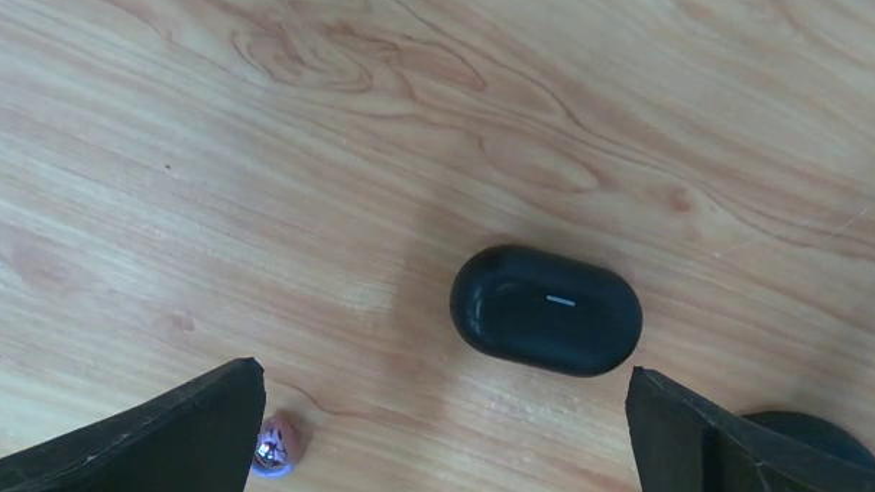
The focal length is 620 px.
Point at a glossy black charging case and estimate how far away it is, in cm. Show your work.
Location: (547, 313)
Opposite edges: (452, 288), (639, 333)
Size in pixels = √((639 − 452)² + (333 − 288)²) = 192 px
Actual size ≈ 6.6 cm
Distance from the camera = focal length × actual size / size in pixels = 620 × 6.6 / 192 = 21.3 cm
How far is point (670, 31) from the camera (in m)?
0.207
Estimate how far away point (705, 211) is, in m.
0.224
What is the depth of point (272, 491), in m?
0.239
